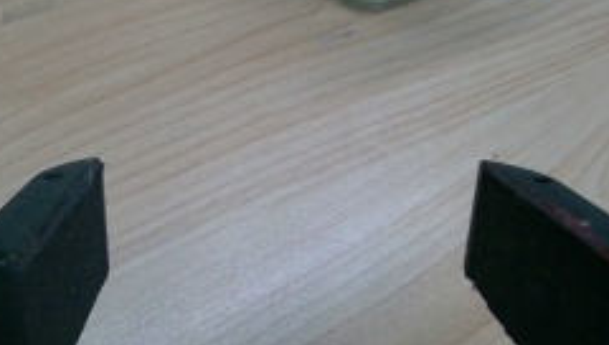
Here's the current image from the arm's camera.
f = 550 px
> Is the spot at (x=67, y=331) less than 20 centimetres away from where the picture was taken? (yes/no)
Yes
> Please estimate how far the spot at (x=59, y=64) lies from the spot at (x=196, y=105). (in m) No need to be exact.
0.05 metres
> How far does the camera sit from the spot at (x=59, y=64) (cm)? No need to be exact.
19 centimetres
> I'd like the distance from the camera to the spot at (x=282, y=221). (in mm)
160 millimetres
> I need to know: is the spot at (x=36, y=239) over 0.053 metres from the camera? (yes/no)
Yes
